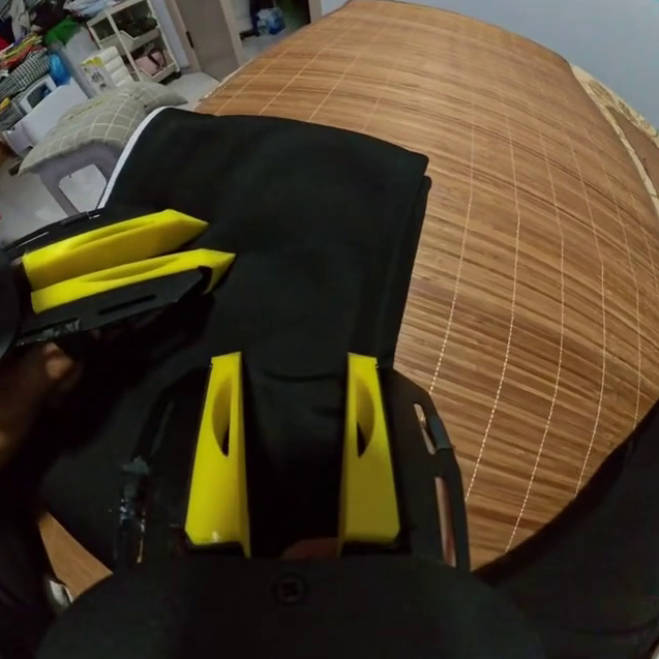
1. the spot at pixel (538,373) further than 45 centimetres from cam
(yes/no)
no
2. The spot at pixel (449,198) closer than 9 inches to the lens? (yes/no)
no
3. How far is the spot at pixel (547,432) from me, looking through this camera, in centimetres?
roughly 22.8 centimetres
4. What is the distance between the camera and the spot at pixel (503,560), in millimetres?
roughly 187 millimetres
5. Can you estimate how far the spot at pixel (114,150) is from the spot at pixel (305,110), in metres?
roughly 0.622 metres
